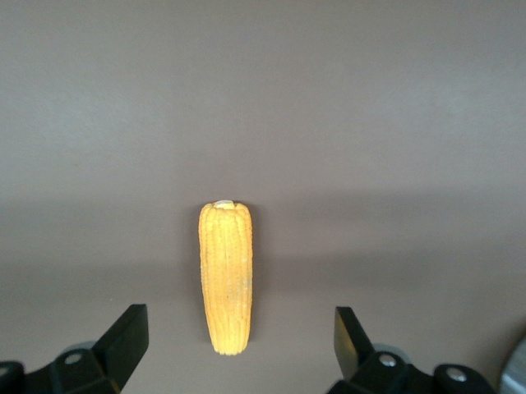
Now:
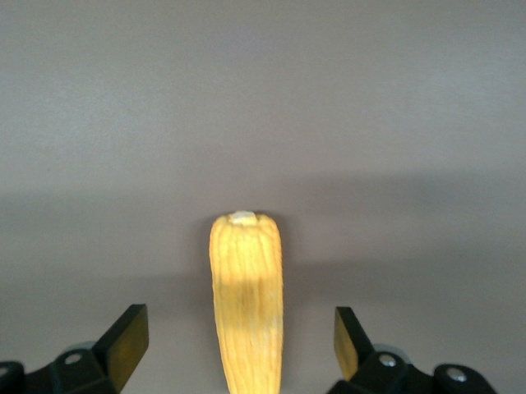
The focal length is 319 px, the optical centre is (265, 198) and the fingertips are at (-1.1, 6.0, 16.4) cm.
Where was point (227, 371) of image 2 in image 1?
[208, 318]
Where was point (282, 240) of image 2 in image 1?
[253, 221]
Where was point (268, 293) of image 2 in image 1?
[241, 260]
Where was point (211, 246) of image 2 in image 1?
[200, 224]
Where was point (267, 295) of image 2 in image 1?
[240, 261]
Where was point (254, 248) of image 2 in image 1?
[231, 225]
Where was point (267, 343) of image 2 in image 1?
[239, 297]
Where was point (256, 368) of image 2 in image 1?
[230, 316]
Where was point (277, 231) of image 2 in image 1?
[249, 214]
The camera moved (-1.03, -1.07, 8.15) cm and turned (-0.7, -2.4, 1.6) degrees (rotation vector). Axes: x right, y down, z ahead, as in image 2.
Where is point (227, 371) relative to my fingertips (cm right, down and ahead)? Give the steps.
Same point in image 1: (208, 318)
Lens distortion: small
Corrected for the turn = (208, 318) rotated by (0.7, 2.4, -1.6) degrees = (225, 314)
Disparity in y = 314 - 371 = -57 px
Pixels from centre = 314 - 198 = 116 px
Depth = (focal length * move down - pixels from centre * move ahead) / disparity = (319 * (-1.07) - 116 * 8.15) / (-57) = (-341.33 - 945.4) / (-57) = -1286.73 / (-57) = 22.6 cm
Right of the camera = (x - centre x) * depth / focal length = (227 - 265) * 22.6 / 319 = -2.7 cm
Down from the camera = (y - centre y) * depth / focal length = (371 - 198) * 22.6 / 319 = 12.3 cm
Offset = (right, down, depth) - fingertips = (-2.7, 12.3, 22.6) - (-1.1, 6.0, 16.4) = (-1.6, 6.3, 6.2) cm
If I closed now, would that point be between the fingertips? no
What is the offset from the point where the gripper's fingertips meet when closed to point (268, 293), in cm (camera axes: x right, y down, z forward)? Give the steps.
Same point in image 1: (241, 260)
Lens distortion: small
Corrected for the turn = (241, 260) rotated by (0.7, 2.4, -1.6) degrees = (256, 256)
Disparity in y = 256 - 293 = -37 px
Pixels from centre = 256 - 198 = 58 px
Depth = (focal length * move down - pixels from centre * move ahead) / disparity = (319 * (-1.07) - 58 * 8.15) / (-37) = (-341.33 - 472.7) / (-37) = -814.03 / (-37) = 22.0 cm
Right of the camera = (x - centre x) * depth / focal length = (268 - 265) * 22.0 / 319 = 0.2 cm
Down from the camera = (y - centre y) * depth / focal length = (293 - 198) * 22.0 / 319 = 6.6 cm
Offset = (right, down, depth) - fingertips = (0.2, 6.6, 22.0) - (-1.1, 6.0, 16.4) = (1.3, 0.6, 5.6) cm
If I closed now, would that point be between the fingertips? no
